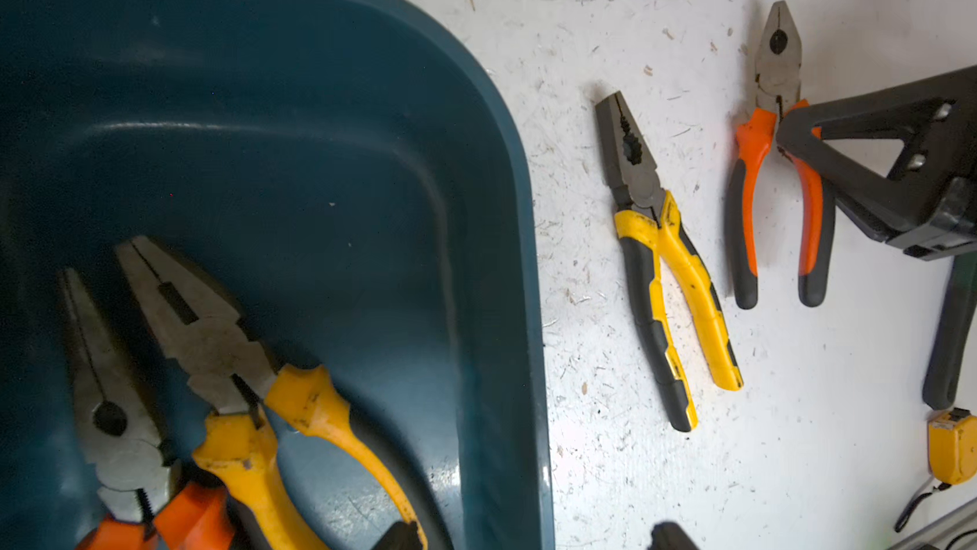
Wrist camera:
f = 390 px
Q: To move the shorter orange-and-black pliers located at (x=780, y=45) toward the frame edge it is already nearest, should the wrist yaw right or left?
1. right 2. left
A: 2
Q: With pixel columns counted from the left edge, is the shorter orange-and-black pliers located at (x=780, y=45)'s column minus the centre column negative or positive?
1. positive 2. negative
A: 1
